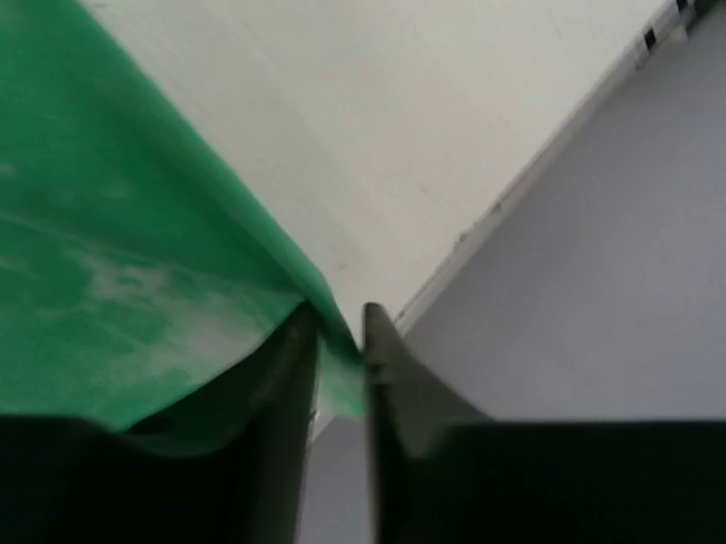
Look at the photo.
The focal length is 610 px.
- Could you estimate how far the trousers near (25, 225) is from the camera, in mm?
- 164 mm from the camera.
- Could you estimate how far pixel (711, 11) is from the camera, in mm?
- 321 mm from the camera.
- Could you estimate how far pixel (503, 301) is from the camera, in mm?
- 288 mm from the camera.
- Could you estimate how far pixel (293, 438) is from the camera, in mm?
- 97 mm from the camera.
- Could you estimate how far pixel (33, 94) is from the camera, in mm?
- 152 mm from the camera.
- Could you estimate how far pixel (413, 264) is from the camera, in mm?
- 258 mm from the camera.
